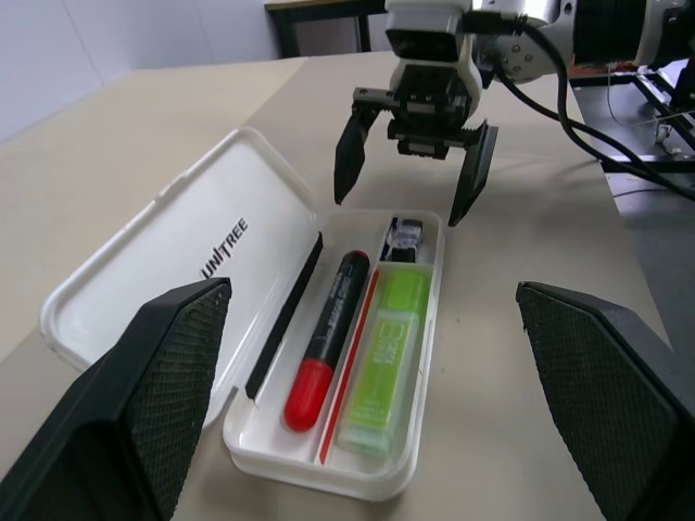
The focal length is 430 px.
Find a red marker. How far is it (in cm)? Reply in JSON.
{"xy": [315, 375], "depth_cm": 22.1}
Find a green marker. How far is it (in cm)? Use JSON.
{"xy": [367, 426], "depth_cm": 19.7}
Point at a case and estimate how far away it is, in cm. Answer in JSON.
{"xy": [237, 217], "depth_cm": 26.2}
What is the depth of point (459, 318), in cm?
25.0
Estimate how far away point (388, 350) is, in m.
0.230
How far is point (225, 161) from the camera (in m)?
0.262
